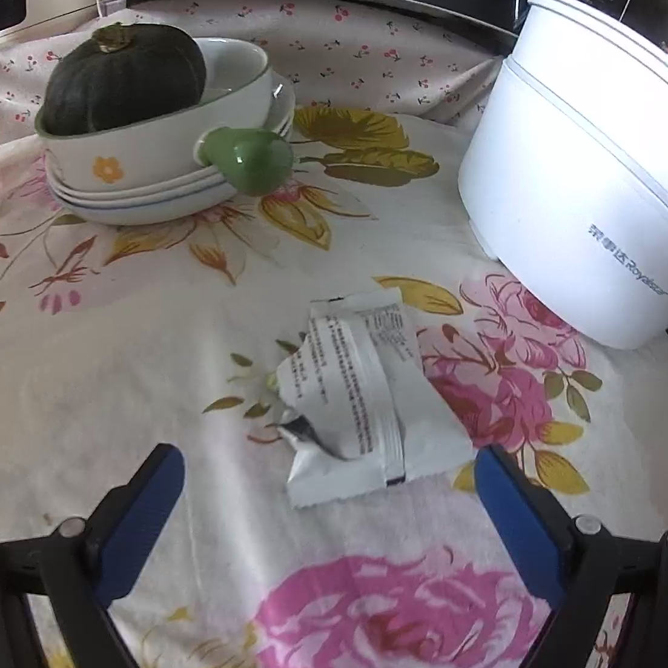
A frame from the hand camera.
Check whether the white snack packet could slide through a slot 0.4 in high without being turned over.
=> no
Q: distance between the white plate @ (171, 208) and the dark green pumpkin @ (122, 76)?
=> about 3.3 in
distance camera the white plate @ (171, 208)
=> about 7.0 in
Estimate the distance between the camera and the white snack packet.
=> about 5.6 in
